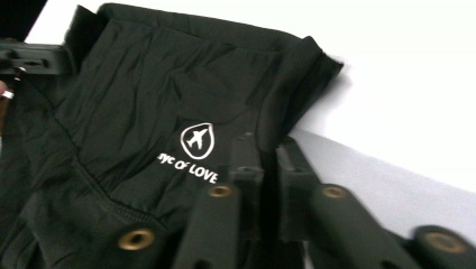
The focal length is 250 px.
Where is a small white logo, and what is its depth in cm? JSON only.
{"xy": [197, 137], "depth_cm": 15.9}
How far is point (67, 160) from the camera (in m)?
0.21
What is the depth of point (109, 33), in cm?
24.1
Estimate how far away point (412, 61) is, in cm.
12.1
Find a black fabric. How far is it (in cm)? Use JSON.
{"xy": [122, 129], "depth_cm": 19.6}
